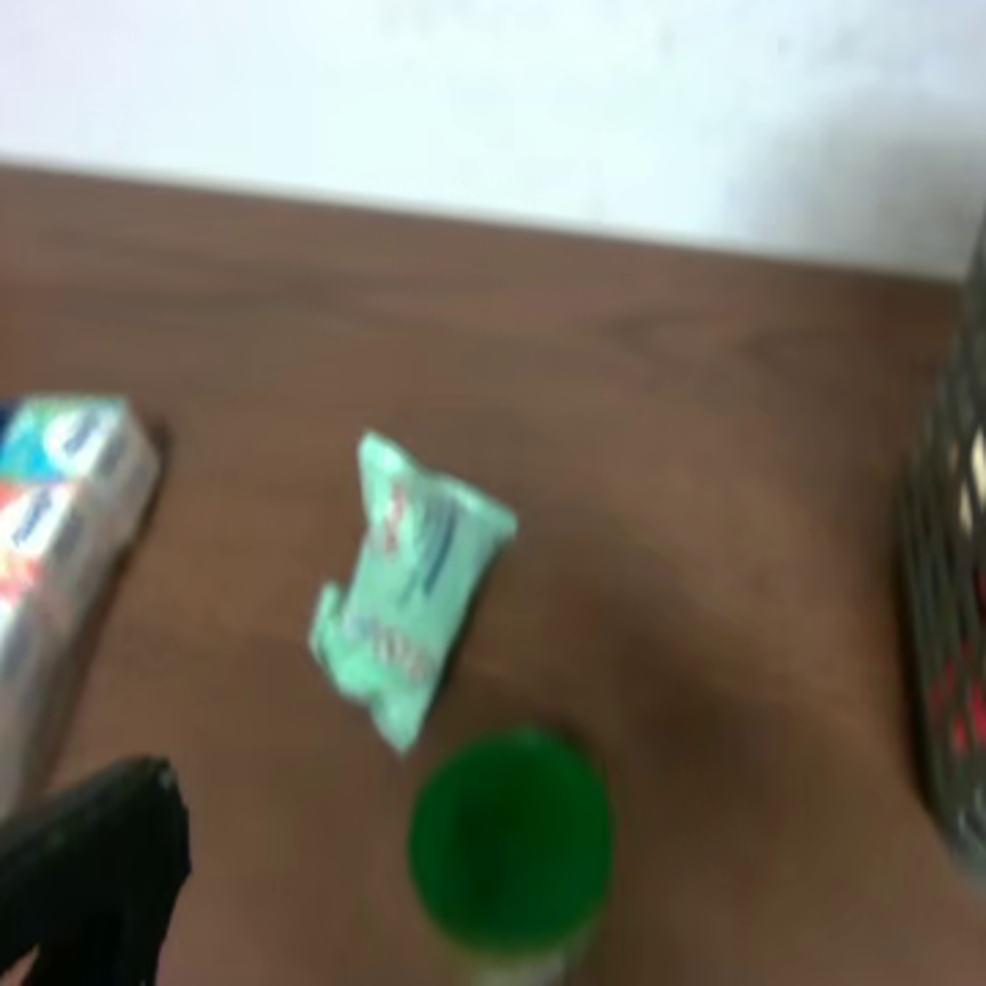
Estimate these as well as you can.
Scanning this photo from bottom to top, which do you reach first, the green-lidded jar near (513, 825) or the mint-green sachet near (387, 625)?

the green-lidded jar

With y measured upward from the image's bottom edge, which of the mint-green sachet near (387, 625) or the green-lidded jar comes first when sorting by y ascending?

the green-lidded jar

